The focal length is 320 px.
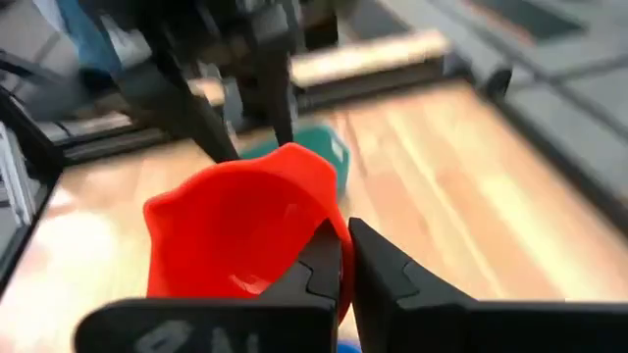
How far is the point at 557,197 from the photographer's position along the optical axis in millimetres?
380

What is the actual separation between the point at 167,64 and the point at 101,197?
1.336 feet

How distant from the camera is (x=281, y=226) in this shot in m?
0.12

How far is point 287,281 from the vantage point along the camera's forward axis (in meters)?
0.06

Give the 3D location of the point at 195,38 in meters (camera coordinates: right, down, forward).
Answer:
(-0.060, -0.071, 0.163)

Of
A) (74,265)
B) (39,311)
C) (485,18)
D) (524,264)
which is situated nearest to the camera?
(524,264)

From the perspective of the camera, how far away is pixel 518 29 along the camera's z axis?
2122mm

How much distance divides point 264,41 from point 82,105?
95 millimetres

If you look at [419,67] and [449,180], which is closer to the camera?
[449,180]

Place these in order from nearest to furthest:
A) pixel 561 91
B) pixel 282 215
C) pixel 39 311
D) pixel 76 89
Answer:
pixel 282 215, pixel 76 89, pixel 39 311, pixel 561 91

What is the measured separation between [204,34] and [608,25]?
2.82 metres

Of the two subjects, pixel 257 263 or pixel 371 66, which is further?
pixel 371 66

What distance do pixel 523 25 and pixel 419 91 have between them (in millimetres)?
2225

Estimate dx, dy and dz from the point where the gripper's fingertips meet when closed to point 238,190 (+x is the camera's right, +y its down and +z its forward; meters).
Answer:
(-0.036, -0.013, 0.003)

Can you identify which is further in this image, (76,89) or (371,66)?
(371,66)

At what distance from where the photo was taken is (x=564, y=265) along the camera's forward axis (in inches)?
12.85

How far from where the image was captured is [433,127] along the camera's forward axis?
0.49 m

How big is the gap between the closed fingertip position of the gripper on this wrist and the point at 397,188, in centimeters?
32.7

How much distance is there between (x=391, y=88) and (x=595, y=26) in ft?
7.75

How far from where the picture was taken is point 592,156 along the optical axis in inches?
52.57

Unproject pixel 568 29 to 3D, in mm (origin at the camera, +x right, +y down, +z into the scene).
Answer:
(1670, -944, 2039)

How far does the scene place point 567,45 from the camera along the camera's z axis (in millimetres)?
1919

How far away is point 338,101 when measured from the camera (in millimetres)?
550

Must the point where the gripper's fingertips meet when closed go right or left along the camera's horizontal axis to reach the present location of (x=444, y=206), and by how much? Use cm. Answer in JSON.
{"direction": "right", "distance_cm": 15.4}

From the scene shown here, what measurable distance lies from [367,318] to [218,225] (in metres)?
0.07

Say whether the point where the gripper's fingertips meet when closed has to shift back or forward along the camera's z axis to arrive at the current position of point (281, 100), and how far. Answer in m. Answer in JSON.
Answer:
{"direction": "forward", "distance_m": 0.068}

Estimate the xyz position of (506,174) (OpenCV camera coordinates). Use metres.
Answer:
(0.256, -0.001, 0.413)
